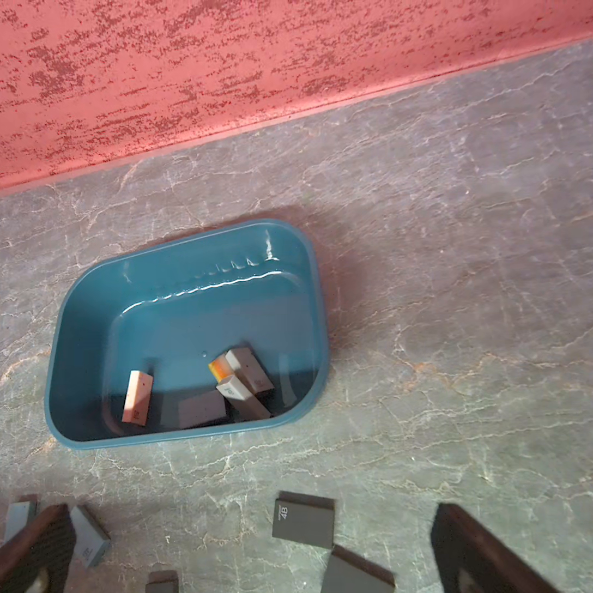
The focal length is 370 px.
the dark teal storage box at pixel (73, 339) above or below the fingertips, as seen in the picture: above
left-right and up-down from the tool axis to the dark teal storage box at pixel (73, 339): 17.2 centimetres left and 8.4 centimetres down
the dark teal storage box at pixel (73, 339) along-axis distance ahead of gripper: 24.3 centimetres
